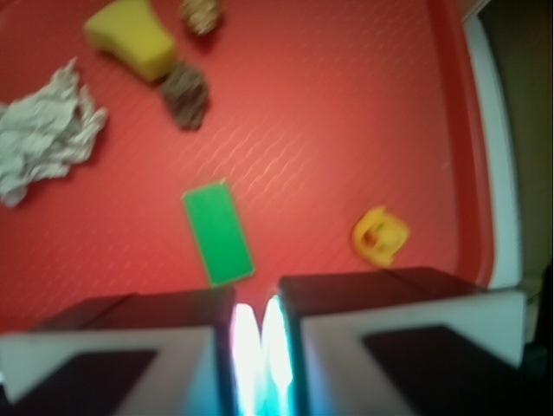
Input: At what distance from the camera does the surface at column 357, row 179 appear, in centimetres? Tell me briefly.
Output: 19.9 centimeters from the camera.
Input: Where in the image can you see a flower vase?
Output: I don't see a flower vase.
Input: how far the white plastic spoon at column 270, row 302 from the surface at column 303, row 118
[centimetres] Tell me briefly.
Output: I'd need a view that shows the white plastic spoon, and this one doesn't.
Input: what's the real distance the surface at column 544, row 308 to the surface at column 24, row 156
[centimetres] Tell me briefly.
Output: Close to 38.8 centimeters.
